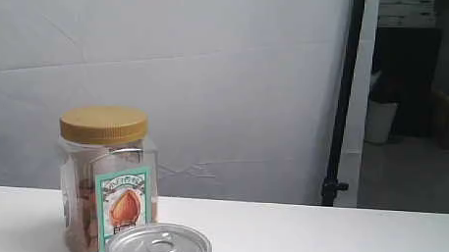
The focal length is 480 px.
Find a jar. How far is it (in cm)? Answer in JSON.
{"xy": [108, 153], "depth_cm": 49.9}
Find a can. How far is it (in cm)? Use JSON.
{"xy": [139, 251], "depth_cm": 34.1}
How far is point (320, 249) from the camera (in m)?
0.585
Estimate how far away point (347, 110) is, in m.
0.903
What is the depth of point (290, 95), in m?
0.931
